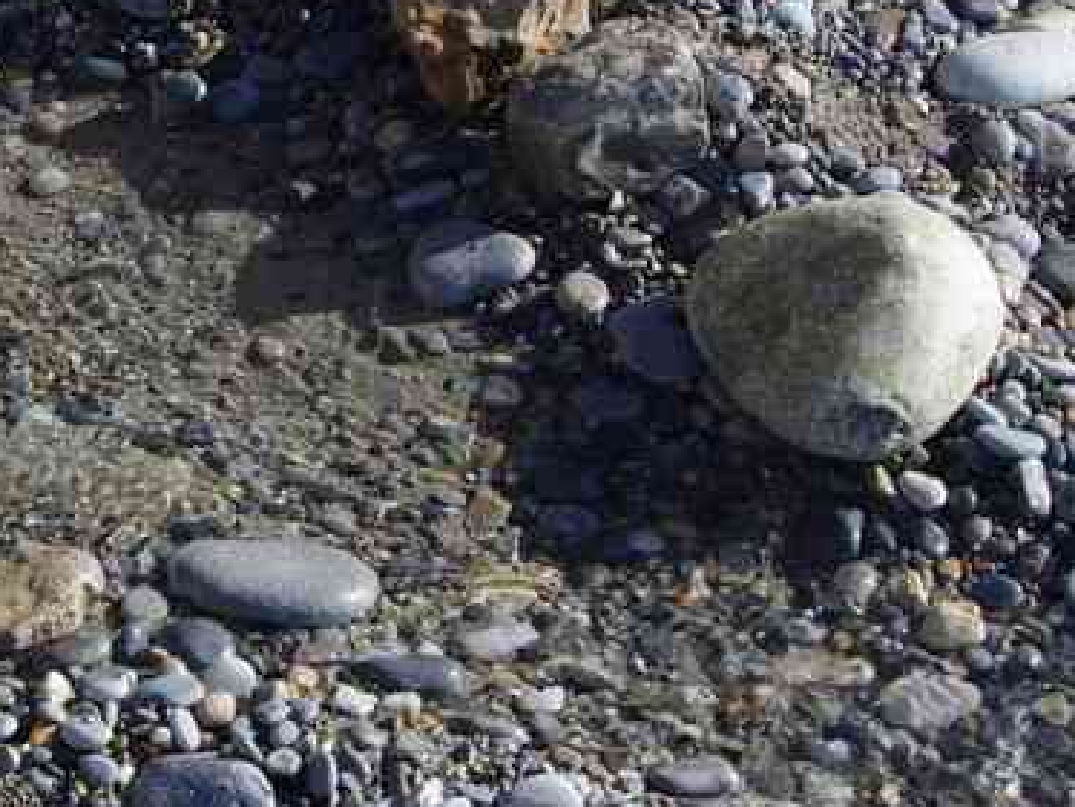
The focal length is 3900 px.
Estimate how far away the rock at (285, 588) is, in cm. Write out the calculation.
Endpoints: (165, 585), (381, 585)
True size ≈ 12.8 cm
Apparent size = 381 - 165 = 216 px
Depth = focal length * true size / apparent size = 3900 * 12.8 / 216 = 231.1 cm
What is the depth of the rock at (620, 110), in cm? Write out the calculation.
Endpoints: (503, 107), (712, 109)
True size ≈ 14.0 cm
Apparent size = sqrt((712 - 503)^2 + (109 - 107)^2) = 209 px
Depth = focal length * true size / apparent size = 3900 * 14.0 / 209 = 261.2 cm
